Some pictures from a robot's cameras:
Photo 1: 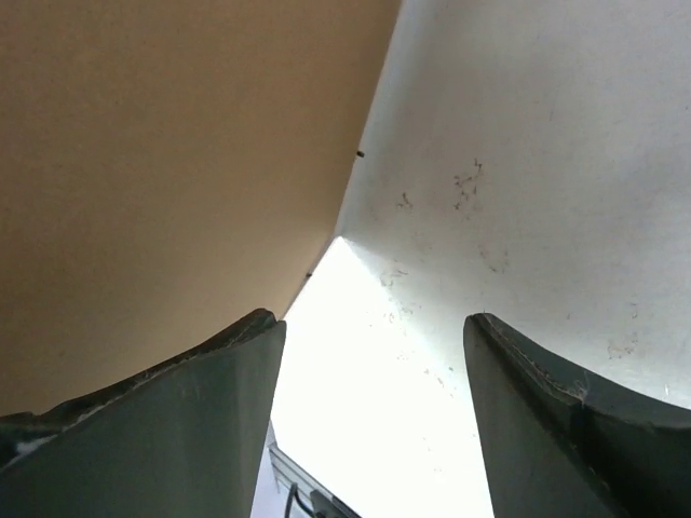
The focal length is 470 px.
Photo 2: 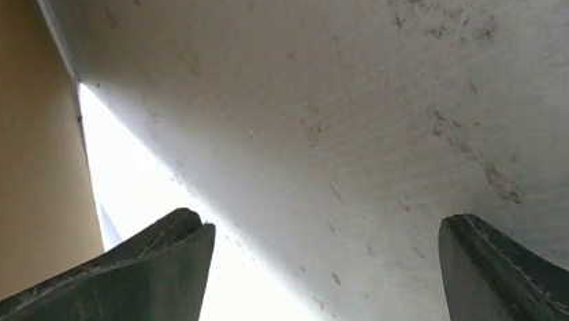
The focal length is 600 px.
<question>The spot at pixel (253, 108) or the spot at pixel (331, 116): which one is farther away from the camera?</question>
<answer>the spot at pixel (253, 108)</answer>
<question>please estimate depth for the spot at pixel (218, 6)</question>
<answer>0.205 m</answer>
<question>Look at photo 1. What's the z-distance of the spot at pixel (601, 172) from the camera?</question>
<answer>0.210 m</answer>
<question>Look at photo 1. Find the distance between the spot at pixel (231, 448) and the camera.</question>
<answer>0.102 m</answer>
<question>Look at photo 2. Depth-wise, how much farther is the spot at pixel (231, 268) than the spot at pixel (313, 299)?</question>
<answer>0.106 m</answer>
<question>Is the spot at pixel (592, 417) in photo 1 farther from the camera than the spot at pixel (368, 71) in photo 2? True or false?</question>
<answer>false</answer>
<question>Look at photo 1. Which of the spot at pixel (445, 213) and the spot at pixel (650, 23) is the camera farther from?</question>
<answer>the spot at pixel (445, 213)</answer>
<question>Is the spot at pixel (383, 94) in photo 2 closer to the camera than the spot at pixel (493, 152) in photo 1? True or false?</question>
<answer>true</answer>
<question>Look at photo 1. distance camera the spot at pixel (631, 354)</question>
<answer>0.215 m</answer>
